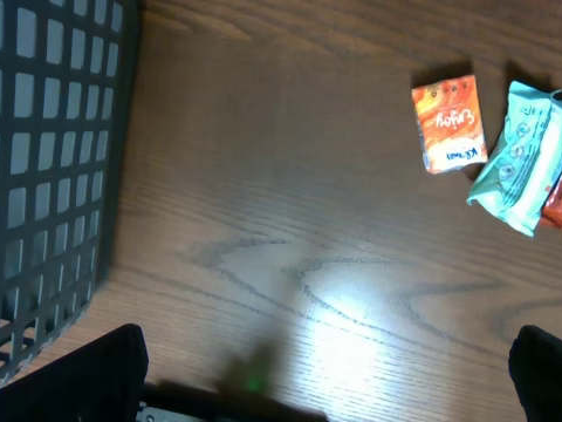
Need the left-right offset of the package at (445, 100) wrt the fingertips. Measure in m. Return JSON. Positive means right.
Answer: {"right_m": 0.098}
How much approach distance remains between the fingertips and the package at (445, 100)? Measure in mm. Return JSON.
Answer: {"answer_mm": 252}
